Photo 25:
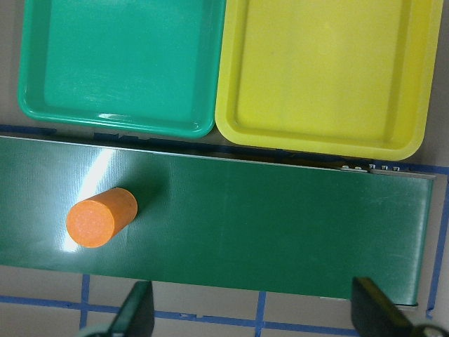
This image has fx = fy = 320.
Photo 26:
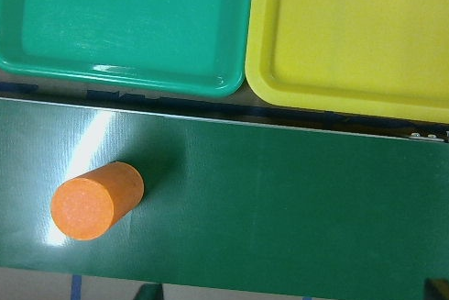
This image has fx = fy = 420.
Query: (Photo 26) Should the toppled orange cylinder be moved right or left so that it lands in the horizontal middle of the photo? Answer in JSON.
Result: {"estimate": "right"}
